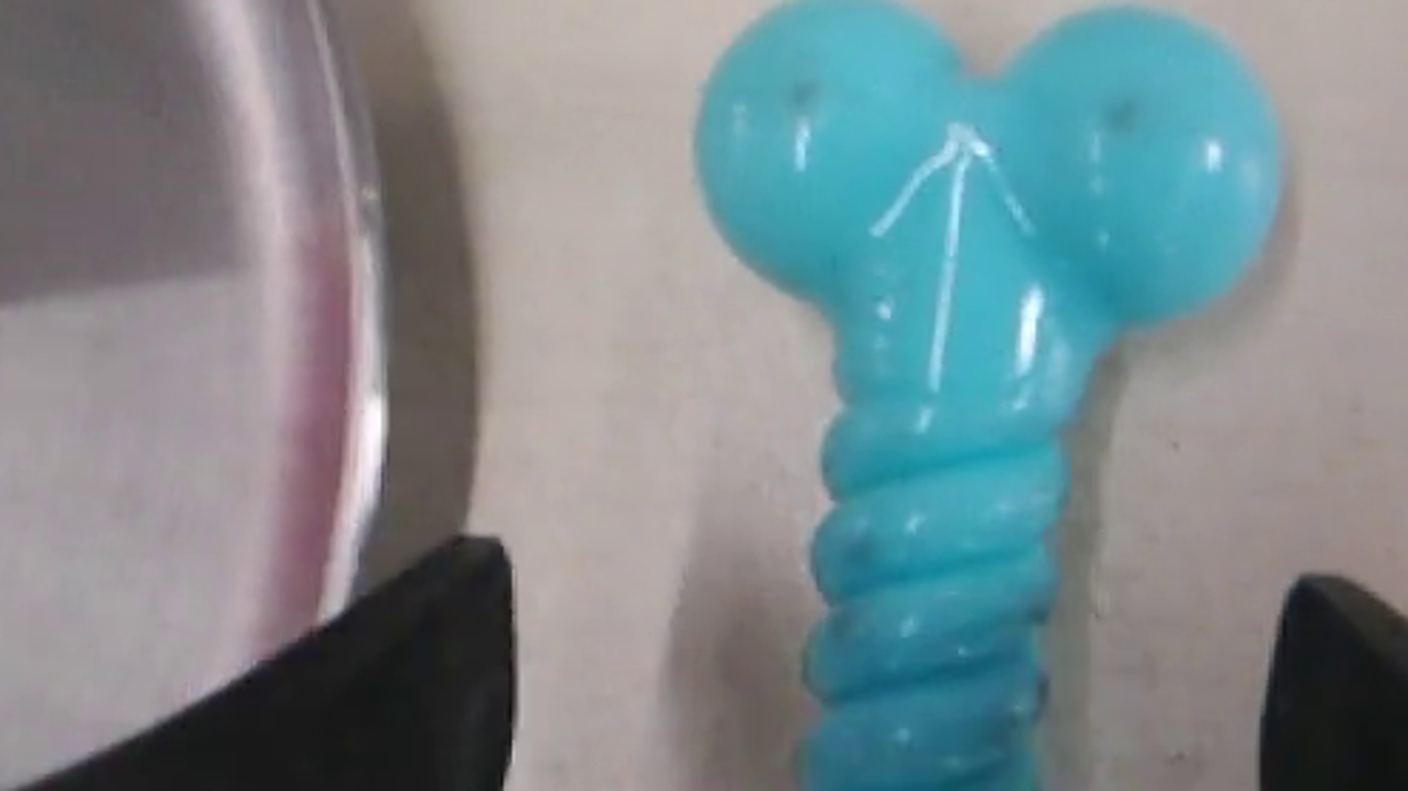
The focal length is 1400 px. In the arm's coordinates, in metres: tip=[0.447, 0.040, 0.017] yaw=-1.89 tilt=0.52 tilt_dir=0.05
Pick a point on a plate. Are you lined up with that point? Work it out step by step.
Plate: pixel (169, 223)
Where the gripper would land: (906, 679)
Gap right in the image ~ -0.098 m
Gap up in the image ~ 0.049 m
Image right, in the arm's axes = (cos(yaw), sin(yaw)) = (cos(-1.89), sin(-1.89)) = (-0.314, -0.949)
Image up, in the arm's axes = (-sin(yaw), cos(yaw)) = (0.949, -0.314)
Move = gap right * image right + gap up * image up = -0.098 * (-0.314, -0.949) + 0.049 * (0.949, -0.314) = (0.077, 0.078) m
New position = tip + move = (0.447, 0.040) + (0.077, 0.078) = (0.524, 0.118) m
Distance to move = sqrt(0.077**2 + 0.078**2) = 0.110 m
Lined up (within 0.02 m)? 0.110 >= 0.02, so no
